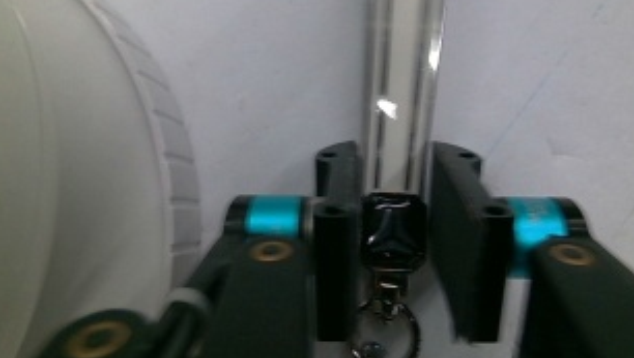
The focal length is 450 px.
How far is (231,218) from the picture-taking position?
0.278ft

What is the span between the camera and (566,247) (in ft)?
0.234

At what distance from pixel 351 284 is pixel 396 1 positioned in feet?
0.196

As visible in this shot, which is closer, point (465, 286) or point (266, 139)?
point (465, 286)

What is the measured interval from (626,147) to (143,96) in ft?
0.398

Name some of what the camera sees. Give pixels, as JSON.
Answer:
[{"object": "metal key ring", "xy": [413, 342]}]

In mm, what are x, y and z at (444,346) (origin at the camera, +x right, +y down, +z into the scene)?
(30, 39, 105)

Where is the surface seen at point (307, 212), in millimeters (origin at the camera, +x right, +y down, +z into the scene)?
(-1, 6, 83)

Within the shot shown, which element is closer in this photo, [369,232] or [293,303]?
[293,303]

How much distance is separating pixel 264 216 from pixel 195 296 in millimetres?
20

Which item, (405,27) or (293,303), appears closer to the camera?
(293,303)

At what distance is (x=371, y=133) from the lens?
0.306ft

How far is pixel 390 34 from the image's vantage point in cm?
9.4

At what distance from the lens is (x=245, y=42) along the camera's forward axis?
0.116 meters

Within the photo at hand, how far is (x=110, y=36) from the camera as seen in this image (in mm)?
118

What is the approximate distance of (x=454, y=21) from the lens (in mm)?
107

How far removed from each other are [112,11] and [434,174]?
94 millimetres

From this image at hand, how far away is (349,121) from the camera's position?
0.097 m
